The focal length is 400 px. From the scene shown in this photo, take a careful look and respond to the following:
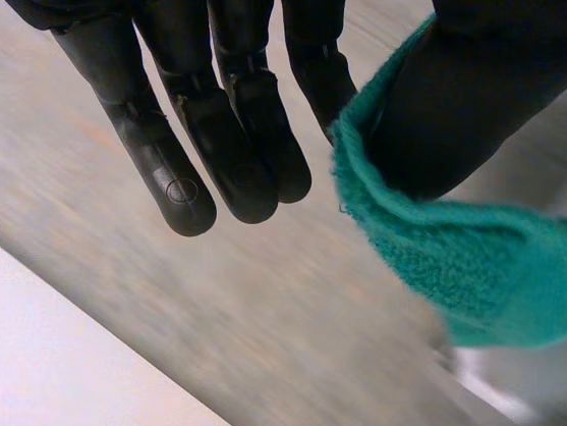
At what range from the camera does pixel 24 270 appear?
0.581 metres

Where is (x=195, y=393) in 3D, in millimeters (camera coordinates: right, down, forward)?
(-126, 261, 571)

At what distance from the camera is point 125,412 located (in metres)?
0.501

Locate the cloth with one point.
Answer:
[476,271]

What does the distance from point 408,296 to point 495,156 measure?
8.81 inches

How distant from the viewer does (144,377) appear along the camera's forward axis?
21.14 inches

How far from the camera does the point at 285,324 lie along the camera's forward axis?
1.835 feet

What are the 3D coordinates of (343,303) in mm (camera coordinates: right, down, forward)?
(84, 126, 551)

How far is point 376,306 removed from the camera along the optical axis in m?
0.546

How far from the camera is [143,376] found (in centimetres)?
53.8

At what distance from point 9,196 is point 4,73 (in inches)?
7.23

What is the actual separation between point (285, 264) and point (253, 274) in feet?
0.155

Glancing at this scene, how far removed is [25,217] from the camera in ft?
1.985

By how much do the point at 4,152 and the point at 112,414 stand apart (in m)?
0.415

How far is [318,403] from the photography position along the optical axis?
21.70 inches
